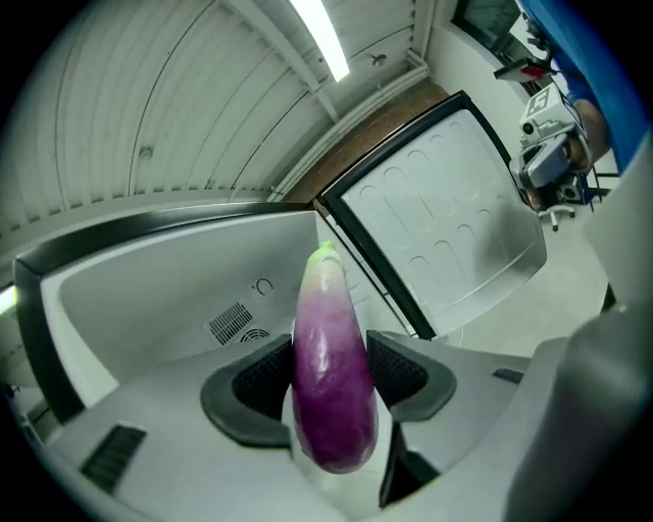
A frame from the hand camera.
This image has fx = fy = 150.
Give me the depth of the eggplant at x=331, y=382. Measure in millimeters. 78
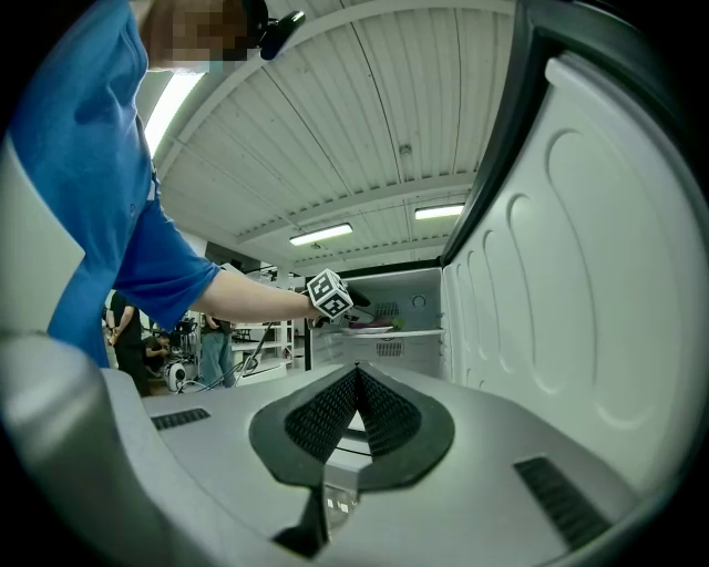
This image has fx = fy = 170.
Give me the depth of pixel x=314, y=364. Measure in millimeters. 446
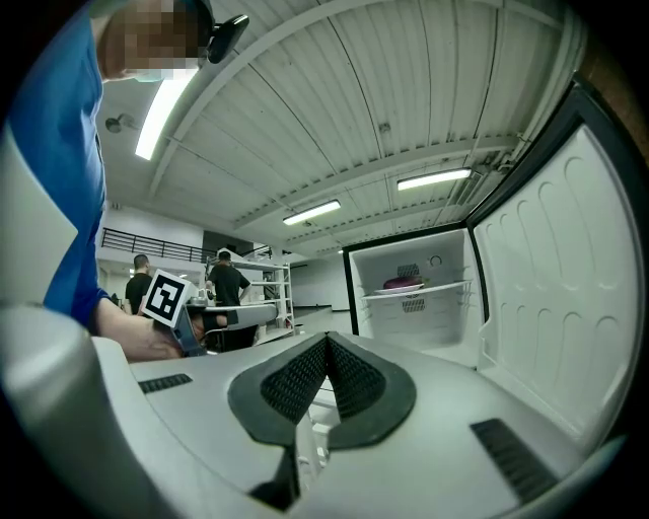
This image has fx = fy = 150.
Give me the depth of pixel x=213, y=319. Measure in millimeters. 163
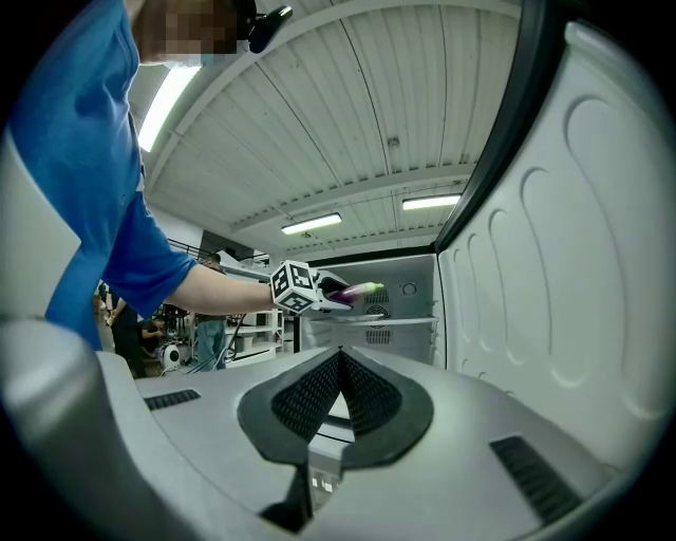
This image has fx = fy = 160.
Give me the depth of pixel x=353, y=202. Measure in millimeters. 2697
